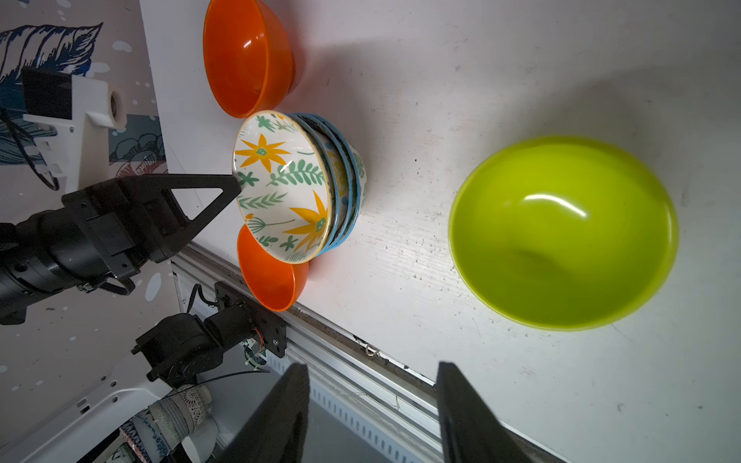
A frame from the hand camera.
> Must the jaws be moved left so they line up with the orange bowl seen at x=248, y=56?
Yes
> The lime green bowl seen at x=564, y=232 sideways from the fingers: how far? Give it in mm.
137 millimetres to the right
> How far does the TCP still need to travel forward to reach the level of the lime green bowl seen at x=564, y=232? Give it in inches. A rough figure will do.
~4 inches
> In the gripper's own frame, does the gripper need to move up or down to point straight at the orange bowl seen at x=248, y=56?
Up
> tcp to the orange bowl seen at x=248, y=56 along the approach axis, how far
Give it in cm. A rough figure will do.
~28 centimetres
